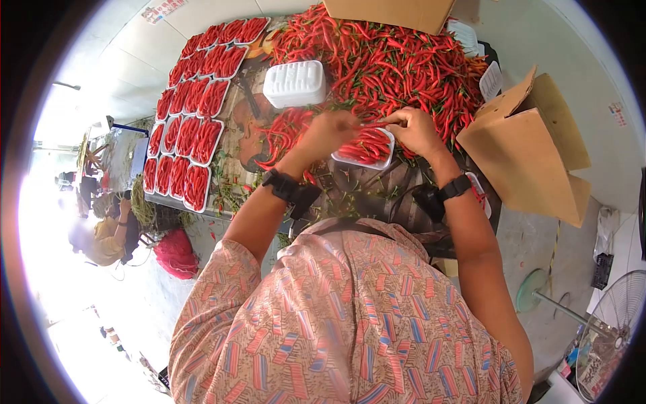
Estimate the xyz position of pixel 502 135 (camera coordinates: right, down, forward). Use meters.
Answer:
(0.295, -0.144, 0.272)

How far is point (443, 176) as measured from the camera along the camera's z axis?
0.30 metres

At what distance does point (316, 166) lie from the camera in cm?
46.8

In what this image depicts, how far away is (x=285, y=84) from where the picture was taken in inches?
14.73

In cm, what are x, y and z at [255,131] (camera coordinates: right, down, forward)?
(-22.1, -21.2, 47.0)

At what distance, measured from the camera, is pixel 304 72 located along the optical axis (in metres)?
0.37

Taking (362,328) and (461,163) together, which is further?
(461,163)

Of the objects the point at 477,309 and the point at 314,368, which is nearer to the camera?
the point at 314,368

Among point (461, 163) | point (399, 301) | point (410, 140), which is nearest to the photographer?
point (399, 301)

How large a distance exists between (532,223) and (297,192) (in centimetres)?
193.2

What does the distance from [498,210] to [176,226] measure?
5.905 feet

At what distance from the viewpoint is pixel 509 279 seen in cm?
119.4

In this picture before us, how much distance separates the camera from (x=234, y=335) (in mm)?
133

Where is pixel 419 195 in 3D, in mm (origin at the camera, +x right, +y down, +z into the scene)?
(133, -32, 338)

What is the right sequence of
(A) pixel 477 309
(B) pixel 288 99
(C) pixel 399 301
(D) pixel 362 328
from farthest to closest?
1. (B) pixel 288 99
2. (A) pixel 477 309
3. (C) pixel 399 301
4. (D) pixel 362 328

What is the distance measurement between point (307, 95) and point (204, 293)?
0.42 m

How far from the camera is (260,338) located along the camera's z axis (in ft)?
0.44

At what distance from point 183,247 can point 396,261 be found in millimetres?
1510

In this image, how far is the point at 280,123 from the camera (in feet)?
1.47

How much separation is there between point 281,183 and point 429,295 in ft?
0.83

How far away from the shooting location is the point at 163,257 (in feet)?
3.41

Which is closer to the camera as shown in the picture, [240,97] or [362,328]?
[362,328]

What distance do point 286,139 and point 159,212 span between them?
136.3 cm
